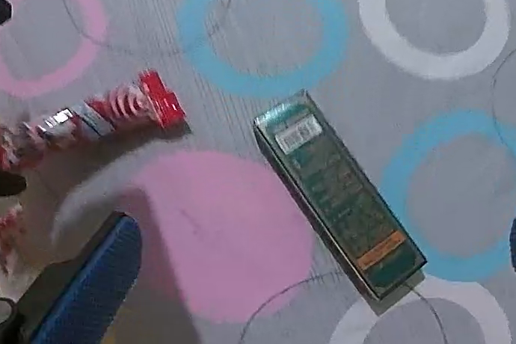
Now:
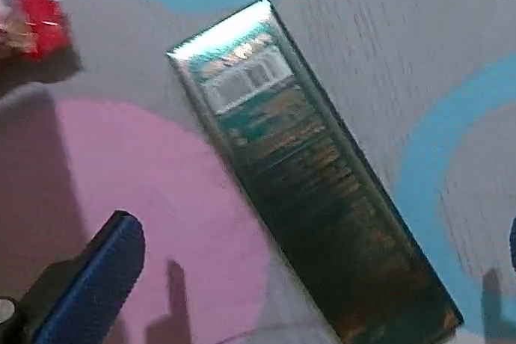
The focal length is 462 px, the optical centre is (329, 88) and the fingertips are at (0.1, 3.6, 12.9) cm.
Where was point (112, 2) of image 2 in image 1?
[207, 92]
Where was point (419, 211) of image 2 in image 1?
[395, 204]
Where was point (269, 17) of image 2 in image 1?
[306, 100]
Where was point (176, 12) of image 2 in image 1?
[248, 99]
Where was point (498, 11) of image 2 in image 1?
[433, 90]
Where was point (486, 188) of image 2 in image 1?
[432, 190]
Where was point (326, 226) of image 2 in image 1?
[345, 210]
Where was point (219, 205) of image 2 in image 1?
[283, 206]
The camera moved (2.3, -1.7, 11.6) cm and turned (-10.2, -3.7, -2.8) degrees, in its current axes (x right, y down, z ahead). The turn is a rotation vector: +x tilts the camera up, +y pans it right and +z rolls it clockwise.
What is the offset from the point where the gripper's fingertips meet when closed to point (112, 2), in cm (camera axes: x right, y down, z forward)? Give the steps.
In image 1: (207, 92)
Lens distortion: too large to triangulate
Estimated depth ≈ 14.8 cm
Right of the camera ≈ -7.7 cm
Down from the camera ≈ -3.0 cm
From the fingertips = (right, down, depth) − fingertips = (-7.7, -3.0, 14.8) − (0.1, 3.6, 12.9) = (-7.8, -6.6, 1.9) cm
Between the fingers? no
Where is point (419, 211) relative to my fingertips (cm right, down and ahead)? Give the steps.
In image 1: (395, 204)
Lens distortion: small
Corrected for the turn = (395, 204) rotated by (10.2, 3.7, 2.8) degrees = (420, 124)
Shift in y = 124 − 211 = -87 px
Pixels from centre = 124 − 88 = 36 px
Depth = (focal length × move down − pixels from centre × move ahead) / shift = (462 × (-1.7) − 36 × 11.6) / (-87) = (-785.4 − 417.6) / (-87) = -1203 / (-87) = 13.8 cm
Right of the camera ≈ 2.8 cm
Down from the camera ≈ 3.8 cm
From the fingertips = (right, down, depth) − fingertips = (2.8, 3.8, 13.8) − (0.1, 3.6, 12.9) = (2.7, 0.2, 0.9) cm
Between the fingers? maybe
